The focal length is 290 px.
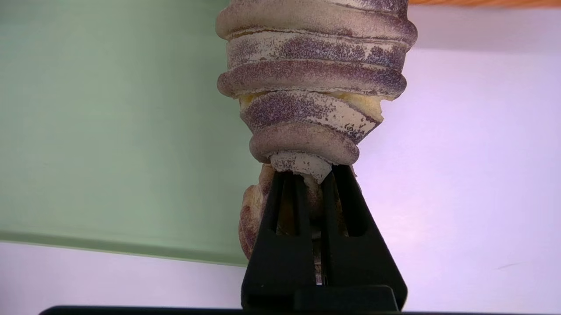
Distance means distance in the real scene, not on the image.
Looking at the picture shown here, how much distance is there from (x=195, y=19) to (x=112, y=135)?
145 mm

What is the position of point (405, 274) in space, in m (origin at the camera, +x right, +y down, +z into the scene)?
(0.127, 0.119, 0.294)

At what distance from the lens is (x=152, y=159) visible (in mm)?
292

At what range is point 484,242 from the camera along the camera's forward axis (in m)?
0.285

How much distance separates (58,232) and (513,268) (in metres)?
0.482

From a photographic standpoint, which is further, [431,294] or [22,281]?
[22,281]

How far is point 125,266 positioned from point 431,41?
392mm

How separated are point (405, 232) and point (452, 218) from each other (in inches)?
1.88

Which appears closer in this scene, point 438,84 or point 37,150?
point 438,84

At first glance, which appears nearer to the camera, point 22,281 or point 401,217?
point 401,217

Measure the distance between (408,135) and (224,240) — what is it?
215 mm

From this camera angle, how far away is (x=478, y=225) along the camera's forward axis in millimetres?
283

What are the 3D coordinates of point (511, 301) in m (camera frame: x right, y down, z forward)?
(0.236, 0.146, 0.290)

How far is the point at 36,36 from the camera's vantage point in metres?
0.283

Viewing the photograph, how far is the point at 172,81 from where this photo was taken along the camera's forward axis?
28.1cm

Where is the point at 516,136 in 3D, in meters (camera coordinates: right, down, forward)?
(0.225, -0.022, 0.270)

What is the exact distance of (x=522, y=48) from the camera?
10.27 inches

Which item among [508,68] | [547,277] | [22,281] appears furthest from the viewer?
[22,281]

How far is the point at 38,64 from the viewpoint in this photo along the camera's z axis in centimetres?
28.7

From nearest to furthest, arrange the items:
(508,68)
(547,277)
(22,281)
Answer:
(508,68)
(547,277)
(22,281)

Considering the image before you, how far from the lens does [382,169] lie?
0.282 metres

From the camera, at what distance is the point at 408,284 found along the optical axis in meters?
0.295

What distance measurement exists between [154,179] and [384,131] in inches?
9.39
